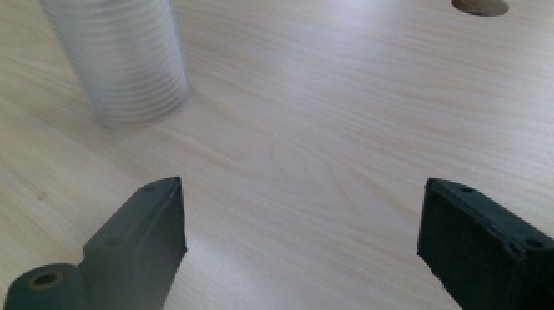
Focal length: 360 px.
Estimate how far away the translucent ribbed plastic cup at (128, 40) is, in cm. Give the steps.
True size ≈ 6.4 cm
Opposite edges: (67, 55), (176, 30)
Apparent size = √((176 - 67)² + (55 - 30)²) = 112 px
Distance from the camera = focal length × true size / apparent size = 360 × 6.4 / 112 = 20.6 cm
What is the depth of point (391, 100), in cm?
24.4
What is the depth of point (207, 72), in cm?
27.7
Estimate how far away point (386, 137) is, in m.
0.220
